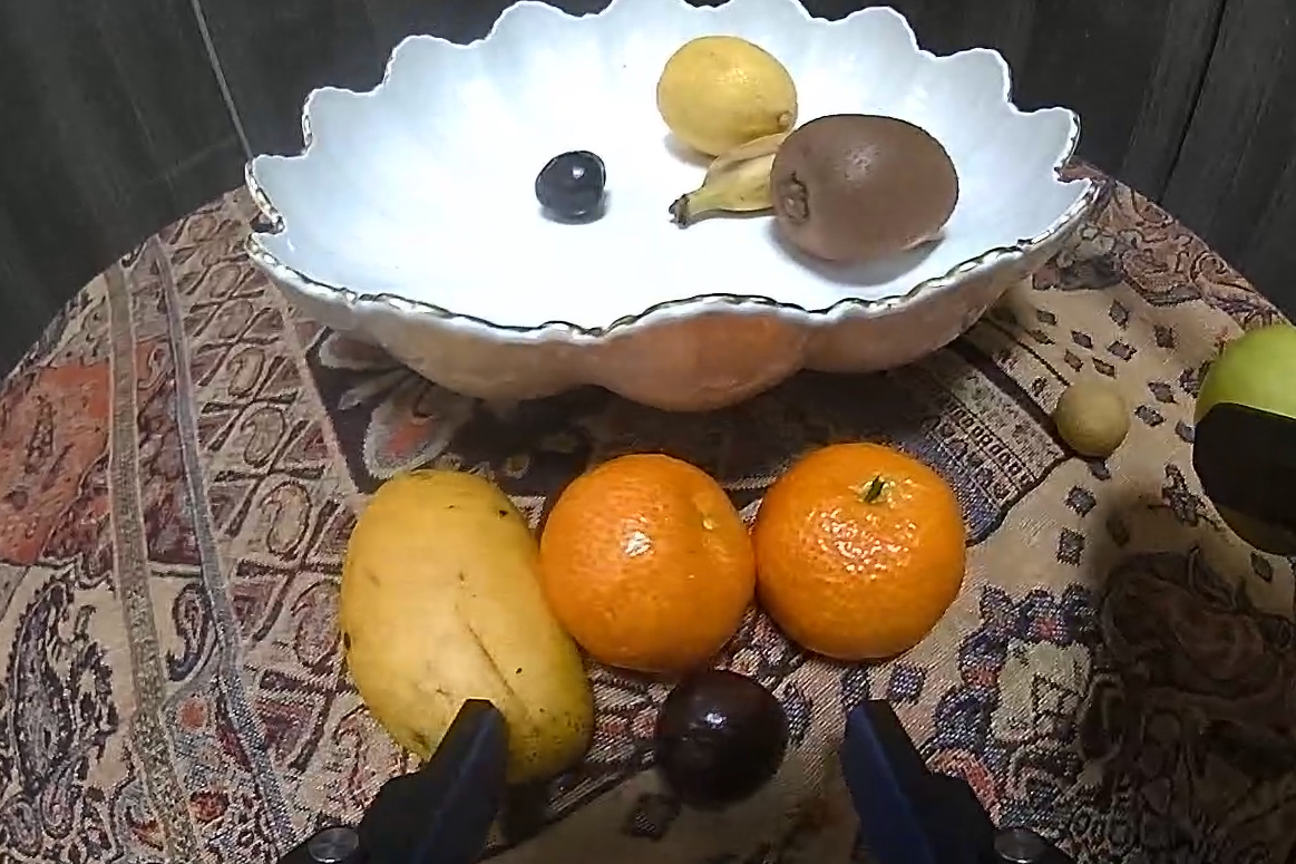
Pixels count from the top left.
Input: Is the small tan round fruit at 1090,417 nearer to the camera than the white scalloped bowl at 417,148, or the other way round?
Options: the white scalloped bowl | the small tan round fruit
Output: the small tan round fruit
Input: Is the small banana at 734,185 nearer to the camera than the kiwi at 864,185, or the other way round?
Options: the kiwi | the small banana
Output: the kiwi
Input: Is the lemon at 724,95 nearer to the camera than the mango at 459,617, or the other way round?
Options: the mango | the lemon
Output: the mango
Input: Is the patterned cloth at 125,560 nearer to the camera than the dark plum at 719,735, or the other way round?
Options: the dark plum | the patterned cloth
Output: the dark plum
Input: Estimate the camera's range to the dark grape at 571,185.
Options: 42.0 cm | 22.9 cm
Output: 22.9 cm
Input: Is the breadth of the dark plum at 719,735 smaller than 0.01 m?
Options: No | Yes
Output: No
